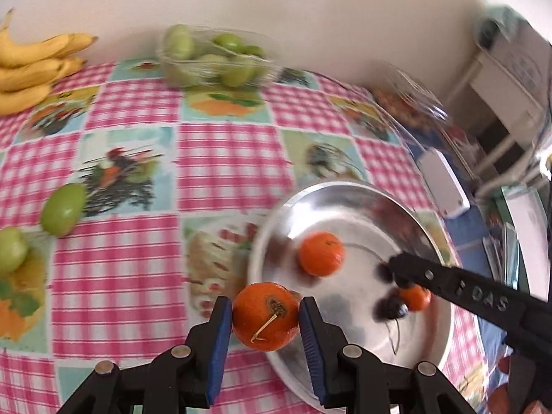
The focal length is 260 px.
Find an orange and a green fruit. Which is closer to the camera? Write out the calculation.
Orange: pixel (265, 310), depth ≈ 11.5 cm
Green fruit: pixel (62, 211), depth ≈ 16.5 cm
Compare the depths: 11.5 < 16.5
Closer: orange
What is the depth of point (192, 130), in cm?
27.1
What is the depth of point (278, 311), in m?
0.116
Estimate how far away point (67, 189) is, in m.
0.173
